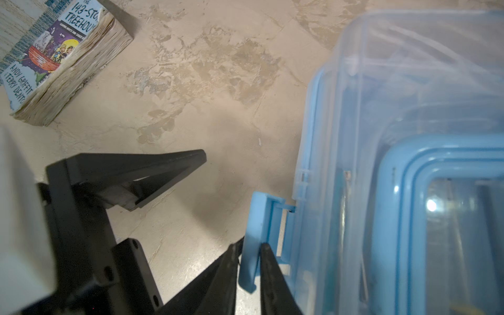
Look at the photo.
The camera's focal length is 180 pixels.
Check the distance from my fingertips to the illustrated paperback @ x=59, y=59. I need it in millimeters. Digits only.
383
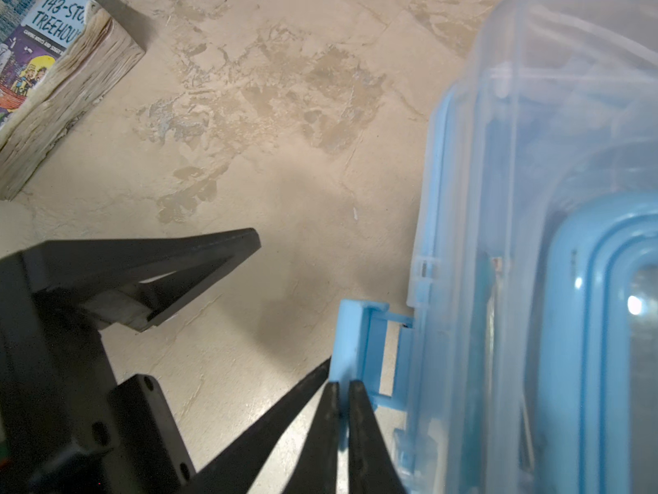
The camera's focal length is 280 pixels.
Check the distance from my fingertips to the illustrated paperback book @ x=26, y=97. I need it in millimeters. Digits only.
375
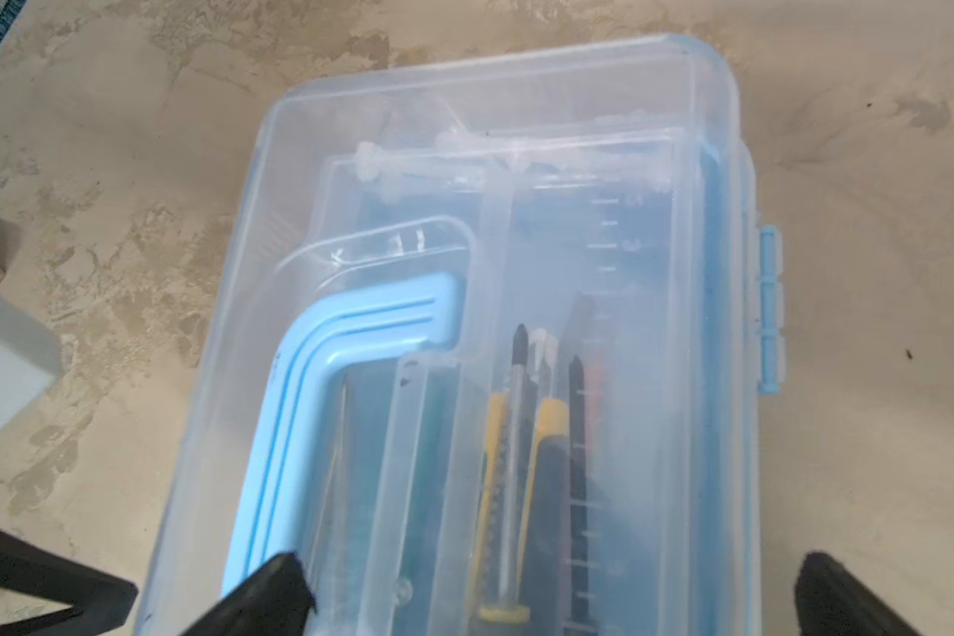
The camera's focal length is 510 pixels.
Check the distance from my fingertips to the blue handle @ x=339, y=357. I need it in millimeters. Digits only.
93
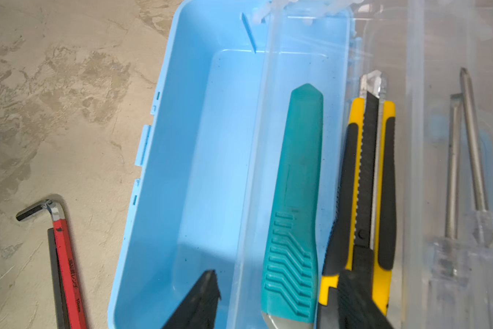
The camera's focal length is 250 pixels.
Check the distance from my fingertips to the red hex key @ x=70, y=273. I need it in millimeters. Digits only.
275
